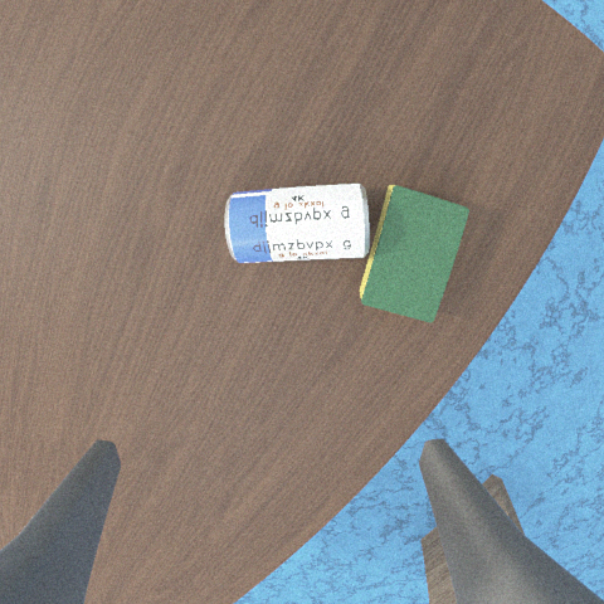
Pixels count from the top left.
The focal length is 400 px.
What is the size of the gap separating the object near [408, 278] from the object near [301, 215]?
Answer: 0.3 inches
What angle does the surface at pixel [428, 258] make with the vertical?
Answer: 90 deg
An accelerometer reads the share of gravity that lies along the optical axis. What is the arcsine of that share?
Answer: 72 deg
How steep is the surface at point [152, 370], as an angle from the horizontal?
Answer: 0 deg
